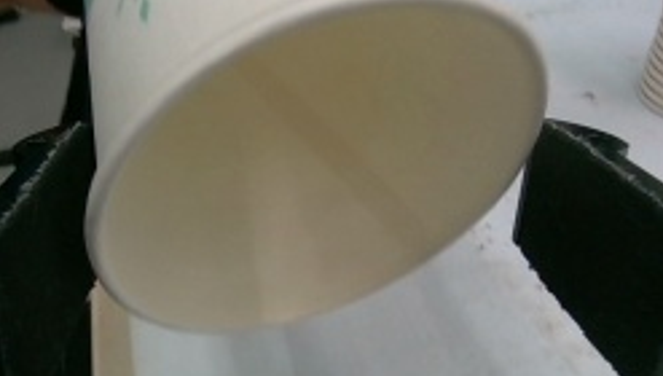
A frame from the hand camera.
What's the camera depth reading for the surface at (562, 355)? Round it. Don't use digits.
Eight inches
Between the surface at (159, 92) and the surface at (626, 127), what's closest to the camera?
The surface at (159, 92)
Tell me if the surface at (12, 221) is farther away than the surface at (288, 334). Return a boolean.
False
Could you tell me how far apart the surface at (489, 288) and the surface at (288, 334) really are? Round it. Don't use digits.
Three inches
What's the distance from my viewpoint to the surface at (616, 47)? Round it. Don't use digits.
Fifteen inches
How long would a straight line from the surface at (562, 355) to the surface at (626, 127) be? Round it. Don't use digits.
Six inches
